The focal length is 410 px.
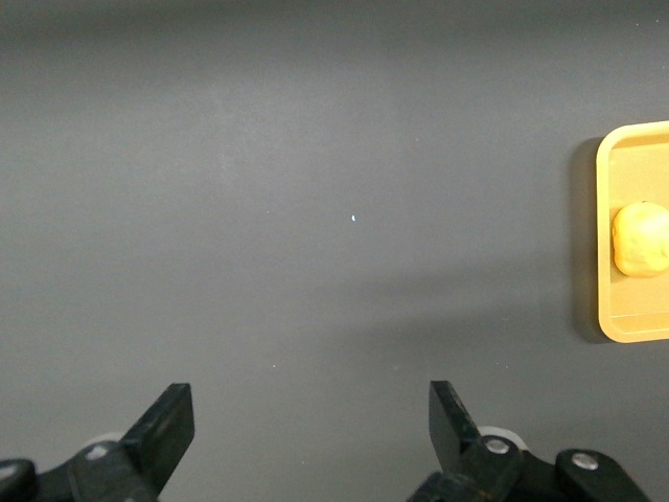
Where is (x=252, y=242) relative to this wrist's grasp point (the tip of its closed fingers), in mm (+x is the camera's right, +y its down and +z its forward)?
(-98, -79, 349)

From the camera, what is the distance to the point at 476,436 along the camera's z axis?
0.376 feet

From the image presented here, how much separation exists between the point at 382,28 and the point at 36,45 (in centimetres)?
41.1

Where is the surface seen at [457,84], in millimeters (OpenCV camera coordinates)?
(144, -207, 486)

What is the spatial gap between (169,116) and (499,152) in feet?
1.331

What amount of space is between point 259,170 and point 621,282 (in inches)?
18.99

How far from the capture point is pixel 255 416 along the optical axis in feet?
1.801

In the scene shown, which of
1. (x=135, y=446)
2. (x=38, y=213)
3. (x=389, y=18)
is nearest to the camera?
(x=135, y=446)

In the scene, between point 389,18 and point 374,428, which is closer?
point 389,18

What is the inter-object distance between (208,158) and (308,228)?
0.150 metres

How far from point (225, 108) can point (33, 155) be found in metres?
0.246

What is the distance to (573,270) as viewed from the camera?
0.521m

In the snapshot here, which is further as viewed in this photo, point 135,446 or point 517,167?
point 517,167

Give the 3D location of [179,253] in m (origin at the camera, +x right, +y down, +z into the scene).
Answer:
(-0.202, -0.002, 0.515)

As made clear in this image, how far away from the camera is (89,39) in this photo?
47.7cm

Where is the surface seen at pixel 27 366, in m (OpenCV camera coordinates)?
(-0.415, 0.149, 0.537)

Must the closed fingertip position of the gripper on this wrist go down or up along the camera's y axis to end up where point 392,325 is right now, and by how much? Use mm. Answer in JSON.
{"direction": "down", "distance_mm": 30}

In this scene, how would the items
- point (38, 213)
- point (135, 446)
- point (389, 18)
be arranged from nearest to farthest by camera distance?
point (135, 446) < point (389, 18) < point (38, 213)

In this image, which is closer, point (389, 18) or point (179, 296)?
point (389, 18)

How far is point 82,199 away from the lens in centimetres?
50.5

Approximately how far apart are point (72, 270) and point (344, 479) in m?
0.460

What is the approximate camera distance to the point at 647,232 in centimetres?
46.2

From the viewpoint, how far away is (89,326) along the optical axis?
1.737ft

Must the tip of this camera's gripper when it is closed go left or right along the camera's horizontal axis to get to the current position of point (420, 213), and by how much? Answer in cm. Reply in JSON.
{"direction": "right", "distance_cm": 11.4}

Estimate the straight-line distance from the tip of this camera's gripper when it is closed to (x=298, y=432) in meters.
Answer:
0.430

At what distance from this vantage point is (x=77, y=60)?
0.481m

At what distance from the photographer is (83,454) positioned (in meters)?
0.104
